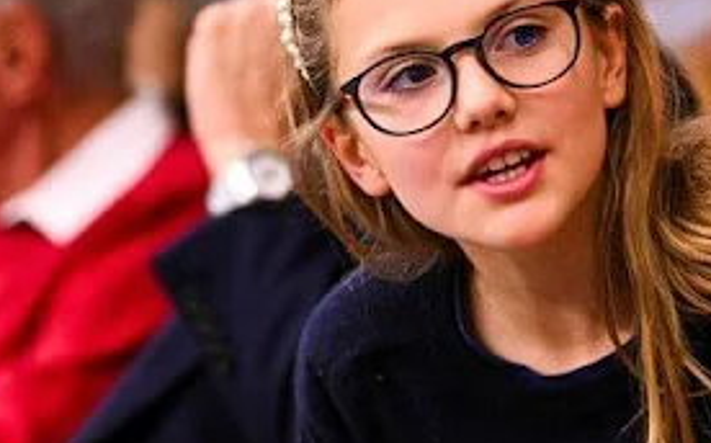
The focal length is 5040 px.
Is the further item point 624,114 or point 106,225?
point 106,225

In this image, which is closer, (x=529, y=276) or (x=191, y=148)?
(x=529, y=276)

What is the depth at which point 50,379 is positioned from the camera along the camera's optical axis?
5188 mm

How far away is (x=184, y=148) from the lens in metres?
5.36

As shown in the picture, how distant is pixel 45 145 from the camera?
5.56 m

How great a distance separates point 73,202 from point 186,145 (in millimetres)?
140

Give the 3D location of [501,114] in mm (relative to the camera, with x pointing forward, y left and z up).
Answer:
(3241, -94, 69)

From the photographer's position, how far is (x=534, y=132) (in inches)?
128

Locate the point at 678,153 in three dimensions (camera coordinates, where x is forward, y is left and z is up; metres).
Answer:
(3.45, -0.22, 0.05)

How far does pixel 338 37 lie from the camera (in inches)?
134

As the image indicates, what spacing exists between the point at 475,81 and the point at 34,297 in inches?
84.8

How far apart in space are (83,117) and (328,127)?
7.03 ft

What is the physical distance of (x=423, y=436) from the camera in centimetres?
349

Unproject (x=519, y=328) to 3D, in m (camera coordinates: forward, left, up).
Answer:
(3.47, -0.11, -0.07)

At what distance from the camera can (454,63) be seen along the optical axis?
3.26m

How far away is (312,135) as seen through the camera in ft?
11.4

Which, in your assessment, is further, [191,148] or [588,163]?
[191,148]

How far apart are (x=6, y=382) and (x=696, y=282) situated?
1.95 metres

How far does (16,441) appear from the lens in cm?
517

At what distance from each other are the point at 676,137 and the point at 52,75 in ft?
7.00

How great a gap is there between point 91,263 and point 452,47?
6.73 feet
